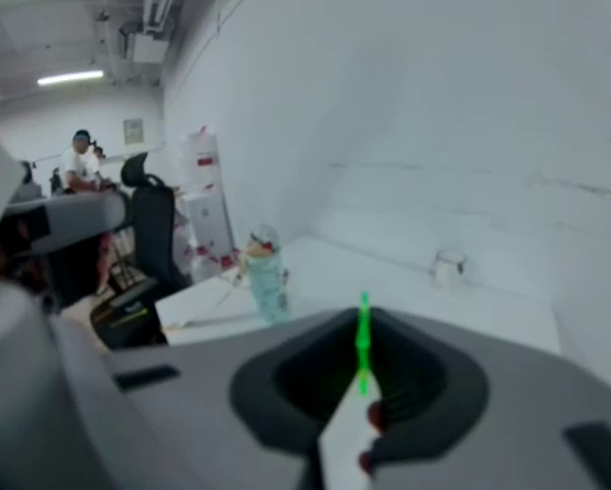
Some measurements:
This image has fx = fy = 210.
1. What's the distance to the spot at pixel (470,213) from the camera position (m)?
About 0.413 meters
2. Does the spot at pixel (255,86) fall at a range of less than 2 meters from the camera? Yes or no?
Yes
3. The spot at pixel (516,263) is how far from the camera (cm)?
About 35.8 centimeters
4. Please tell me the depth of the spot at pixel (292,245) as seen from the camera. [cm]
About 87.4 centimeters
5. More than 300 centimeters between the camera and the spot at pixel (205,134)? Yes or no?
No
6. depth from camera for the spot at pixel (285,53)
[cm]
About 70.1 centimeters
